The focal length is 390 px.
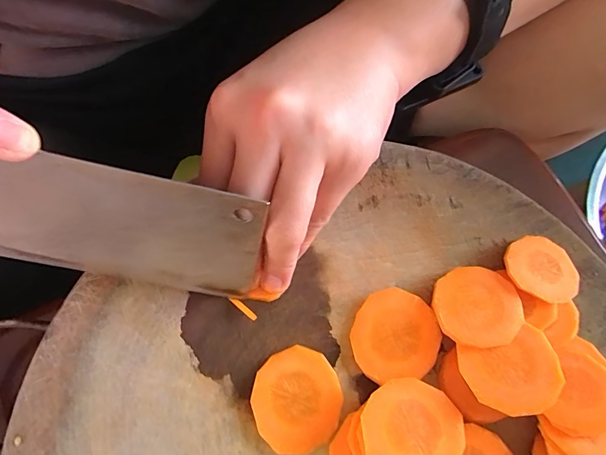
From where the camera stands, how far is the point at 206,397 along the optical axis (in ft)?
0.66

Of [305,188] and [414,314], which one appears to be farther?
[414,314]

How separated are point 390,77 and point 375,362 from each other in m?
0.14

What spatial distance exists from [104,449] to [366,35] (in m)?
0.24

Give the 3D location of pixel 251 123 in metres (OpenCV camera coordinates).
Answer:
(-0.021, -0.042, 0.158)

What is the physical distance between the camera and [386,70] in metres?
0.18

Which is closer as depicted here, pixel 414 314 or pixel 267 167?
pixel 267 167

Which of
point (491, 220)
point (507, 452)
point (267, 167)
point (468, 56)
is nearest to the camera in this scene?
point (267, 167)

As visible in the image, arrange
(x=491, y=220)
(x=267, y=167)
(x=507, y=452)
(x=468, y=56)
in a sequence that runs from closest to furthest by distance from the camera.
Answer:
(x=267, y=167) → (x=507, y=452) → (x=468, y=56) → (x=491, y=220)

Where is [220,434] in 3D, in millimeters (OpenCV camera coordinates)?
(-42, 104, 195)

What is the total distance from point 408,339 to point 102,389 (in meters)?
0.16

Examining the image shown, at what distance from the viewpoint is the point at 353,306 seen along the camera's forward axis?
216 mm

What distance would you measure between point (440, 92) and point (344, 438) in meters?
0.21

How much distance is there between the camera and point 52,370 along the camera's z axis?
202 millimetres

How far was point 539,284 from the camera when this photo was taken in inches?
8.09

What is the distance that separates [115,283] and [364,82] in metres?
0.17

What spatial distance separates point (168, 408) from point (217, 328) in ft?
0.15

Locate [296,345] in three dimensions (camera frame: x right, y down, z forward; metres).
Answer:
(-0.004, 0.064, 0.209)

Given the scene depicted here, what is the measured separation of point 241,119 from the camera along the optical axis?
0.16 meters

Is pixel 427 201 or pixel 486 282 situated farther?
pixel 427 201

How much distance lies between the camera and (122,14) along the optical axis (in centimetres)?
25.9

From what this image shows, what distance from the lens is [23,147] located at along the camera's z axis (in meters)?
0.14

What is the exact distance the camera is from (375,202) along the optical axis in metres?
0.24
